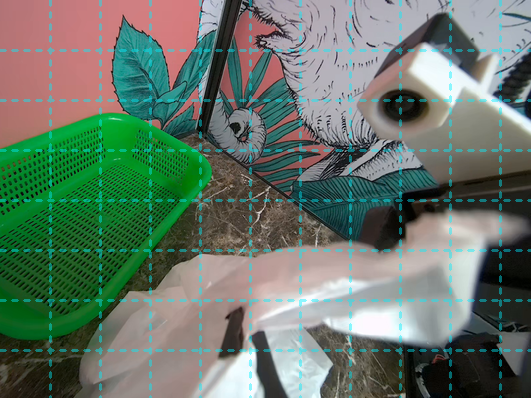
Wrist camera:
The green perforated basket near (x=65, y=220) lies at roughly 38.6 centimeters from the camera.
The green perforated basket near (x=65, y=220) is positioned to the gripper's left.
